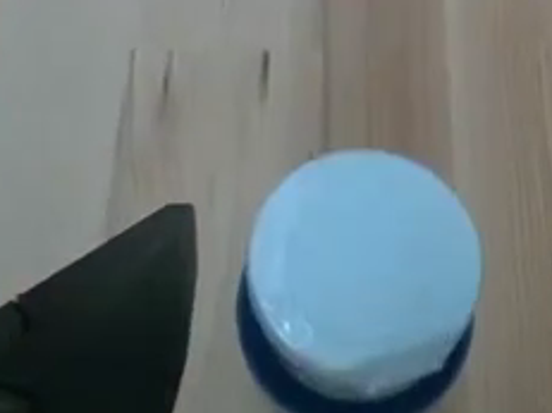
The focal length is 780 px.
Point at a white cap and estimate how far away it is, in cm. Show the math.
Pixel: (362, 249)
Opposite edges: (364, 151), (364, 397)
Apparent size = 397 - 151 = 246 px
Real size ≈ 2.8 cm
Distance = focal length * real size / apparent size = 780 * 2.8 / 246 = 8.9 cm
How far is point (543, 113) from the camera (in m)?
0.21
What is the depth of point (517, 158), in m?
0.20
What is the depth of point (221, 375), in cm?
17.6
